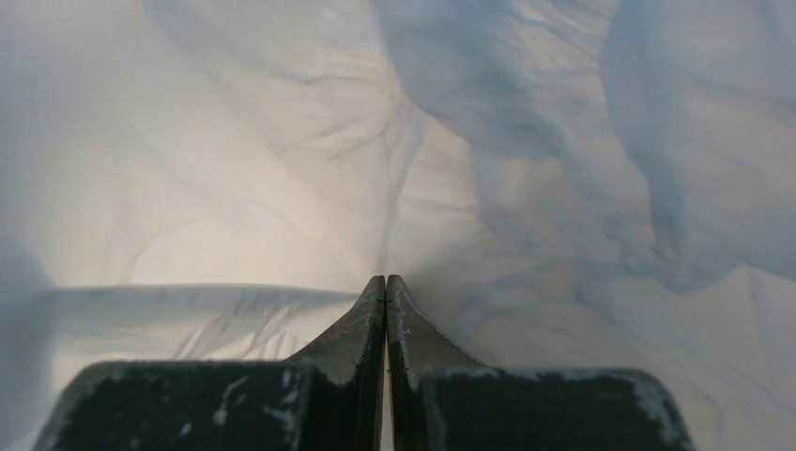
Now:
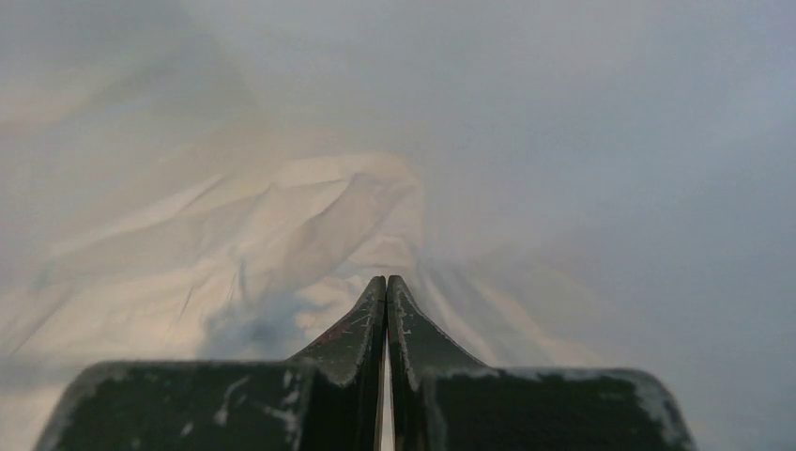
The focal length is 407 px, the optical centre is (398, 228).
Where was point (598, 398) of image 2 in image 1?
on the gripper
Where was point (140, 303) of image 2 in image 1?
[246, 116]
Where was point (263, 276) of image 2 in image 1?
[419, 109]
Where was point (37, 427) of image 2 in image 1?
[106, 236]
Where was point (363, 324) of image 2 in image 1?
on the gripper
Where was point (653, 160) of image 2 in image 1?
out of view
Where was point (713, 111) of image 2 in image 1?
out of view
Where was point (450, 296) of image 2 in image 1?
[768, 210]
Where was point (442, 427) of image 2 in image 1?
on the gripper
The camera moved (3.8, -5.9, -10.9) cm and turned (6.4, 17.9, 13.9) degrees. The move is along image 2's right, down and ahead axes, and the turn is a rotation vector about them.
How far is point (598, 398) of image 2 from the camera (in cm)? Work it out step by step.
In image 1: it moves with the camera, so can't triangulate
Estimated depth ≈ 3.2 cm
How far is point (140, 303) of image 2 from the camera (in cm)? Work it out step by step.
In image 1: (246, 116)
Lens distortion: small
Without the rotation = (246, 116) rotated by (-6.4, -17.9, -13.9) degrees = (59, 210)
Disparity in y = 210 − 303 = -93 px
Pixels from centre = 210 − 228 = -18 px
Depth = (focal length × move down − pixels from centre × move ahead) ÷ disparity = (407 × (-5.9) − (-18) × (-10.9)) ÷ (-93) = (-2401.3 − 196.2) ÷ (-93) = -2597.5 ÷ (-93) = 27.9 cm
